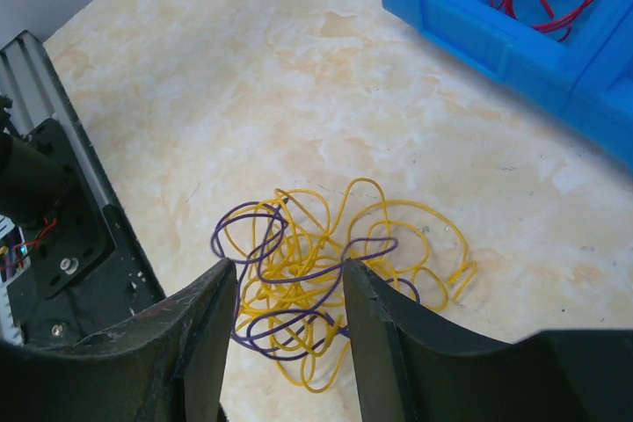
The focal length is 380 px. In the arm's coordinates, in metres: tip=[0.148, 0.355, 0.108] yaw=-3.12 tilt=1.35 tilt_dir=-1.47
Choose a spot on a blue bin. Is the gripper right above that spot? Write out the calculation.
Blue bin: at (598, 78)
Spot straight below the gripper: (345, 315)
Error right in the image ~ 0.139 m
Error up in the image ~ 0.085 m
Image right, in the arm's axes = (cos(yaw), sin(yaw)) = (cos(-3.12), sin(-3.12)) = (-1.000, -0.022)
Image up, in the arm's axes = (-sin(yaw), cos(yaw)) = (0.022, -1.000)
Move = error right * image right + error up * image up = 0.139 * (-1.000, -0.022) + 0.085 * (0.022, -1.000) = (-0.137, -0.088) m
Target = tip + move = (0.148, 0.355) + (-0.137, -0.088) = (0.011, 0.267) m
Length of the move = sqrt((-0.137)**2 + (-0.088)**2) = 0.163 m
Lined up (within 0.02 m)? 0.163 >= 0.02, so no
